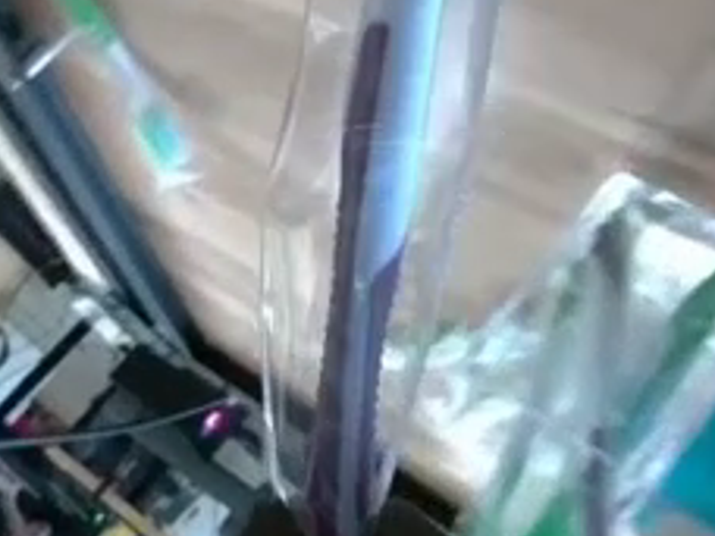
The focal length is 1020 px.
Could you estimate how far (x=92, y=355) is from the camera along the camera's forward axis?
4317mm

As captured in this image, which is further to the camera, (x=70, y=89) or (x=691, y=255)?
(x=70, y=89)

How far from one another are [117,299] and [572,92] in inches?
23.01

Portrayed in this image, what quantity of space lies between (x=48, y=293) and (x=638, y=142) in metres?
4.410

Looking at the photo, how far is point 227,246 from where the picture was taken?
59.2 centimetres

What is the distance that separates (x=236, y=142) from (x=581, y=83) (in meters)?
0.216

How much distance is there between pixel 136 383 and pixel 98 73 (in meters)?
3.289

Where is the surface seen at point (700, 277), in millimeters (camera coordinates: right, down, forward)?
(94, 3, 290)

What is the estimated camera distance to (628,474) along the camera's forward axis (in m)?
0.270

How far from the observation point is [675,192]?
0.971 feet

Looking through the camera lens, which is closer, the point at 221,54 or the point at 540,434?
the point at 540,434

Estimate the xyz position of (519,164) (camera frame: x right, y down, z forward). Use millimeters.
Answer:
(51, -32, 337)

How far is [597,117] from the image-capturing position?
295 millimetres

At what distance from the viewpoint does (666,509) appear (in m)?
0.261

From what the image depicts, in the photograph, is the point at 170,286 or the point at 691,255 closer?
the point at 691,255

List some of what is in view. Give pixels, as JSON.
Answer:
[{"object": "wrapper", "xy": [387, 180]}]

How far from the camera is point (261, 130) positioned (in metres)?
0.442

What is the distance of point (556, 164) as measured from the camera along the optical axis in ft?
1.061
